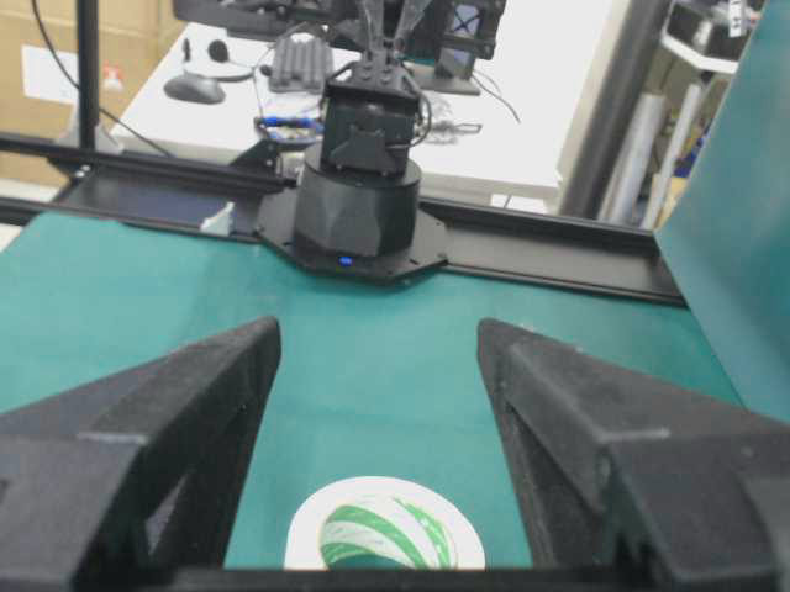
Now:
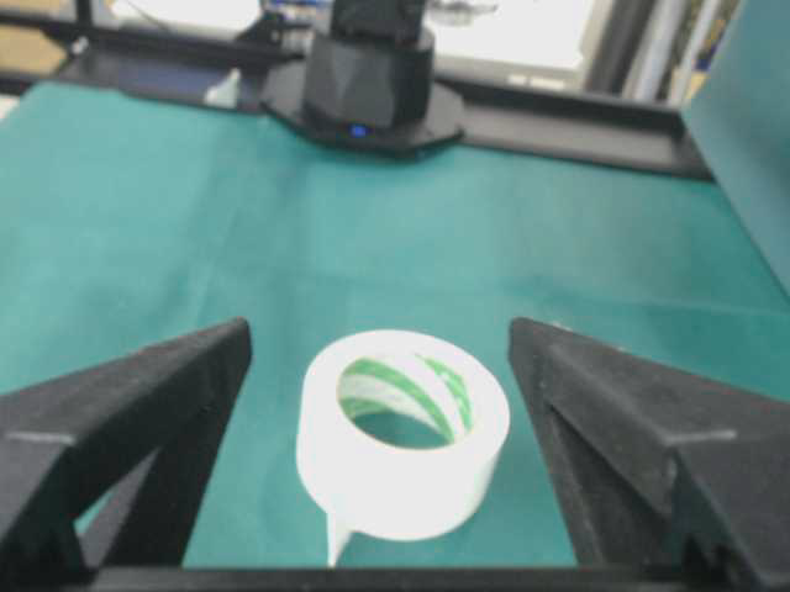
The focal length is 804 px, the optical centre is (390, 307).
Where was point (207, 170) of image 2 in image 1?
[201, 300]
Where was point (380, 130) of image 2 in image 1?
[367, 259]
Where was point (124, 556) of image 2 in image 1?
on the gripper
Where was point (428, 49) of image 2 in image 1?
[414, 183]
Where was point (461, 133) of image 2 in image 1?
[443, 261]
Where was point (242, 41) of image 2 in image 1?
[238, 167]
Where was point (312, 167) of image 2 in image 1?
[301, 296]
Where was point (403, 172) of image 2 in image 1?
[388, 300]
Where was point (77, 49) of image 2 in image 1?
[79, 175]
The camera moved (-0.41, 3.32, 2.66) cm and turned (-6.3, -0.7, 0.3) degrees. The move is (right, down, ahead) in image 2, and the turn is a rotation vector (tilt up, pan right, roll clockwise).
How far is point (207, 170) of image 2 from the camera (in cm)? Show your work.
In image 1: (201, 300)
Lens distortion: small
With the camera's turn undone = (201, 300) rotated by (6.3, 0.7, -0.3) degrees = (210, 212)
Disparity in y = 212 - 170 = 42 px
Pixels from centre = 212 - 307 = -95 px
Depth = (focal length * move down - pixels from centre * move ahead) / disparity = (804 * 3.32 - (-95) * 2.66) / 42 = (2669.28 - (-252.7)) / 42 = 2921.98 / 42 = 69.6 cm
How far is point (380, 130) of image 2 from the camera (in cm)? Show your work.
In image 1: (367, 259)
Lens distortion: small
With the camera's turn undone = (367, 259) rotated by (6.3, 0.7, -0.3) degrees = (376, 169)
Disparity in y = 169 - 130 = 39 px
Pixels from centre = 169 - 307 = -138 px
Depth = (focal length * move down - pixels from centre * move ahead) / disparity = (804 * 3.32 - (-138) * 2.66) / 39 = (2669.28 - (-367.08)) / 39 = 3036.36 / 39 = 77.9 cm
